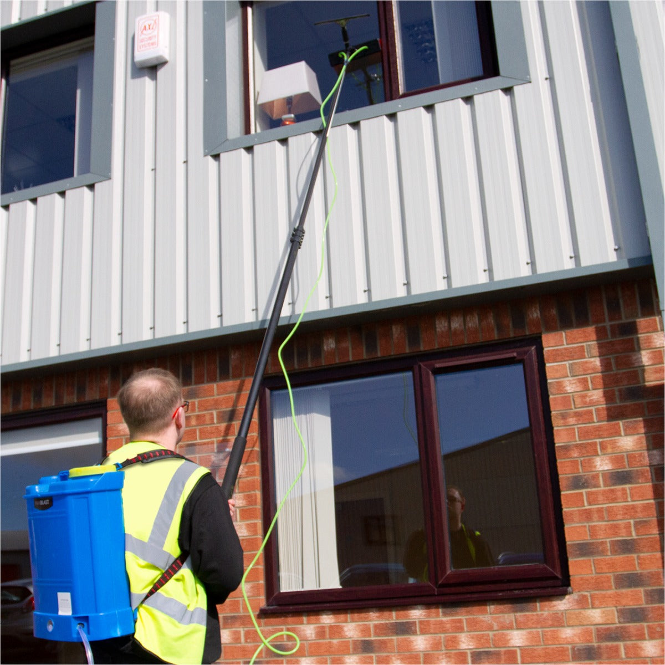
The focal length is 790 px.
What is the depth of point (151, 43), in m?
5.51
